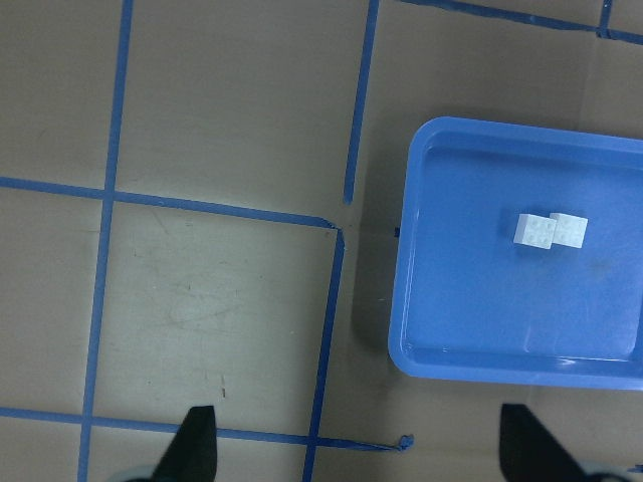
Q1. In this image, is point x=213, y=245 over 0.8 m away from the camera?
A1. nope

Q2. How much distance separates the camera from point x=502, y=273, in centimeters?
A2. about 49.0 cm

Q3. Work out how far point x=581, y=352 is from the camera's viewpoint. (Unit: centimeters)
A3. about 50.0 cm

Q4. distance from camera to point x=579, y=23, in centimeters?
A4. about 47.0 cm

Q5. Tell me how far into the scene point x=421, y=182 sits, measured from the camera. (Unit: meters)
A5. about 0.476 m

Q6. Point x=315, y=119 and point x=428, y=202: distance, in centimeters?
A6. about 14.0 cm

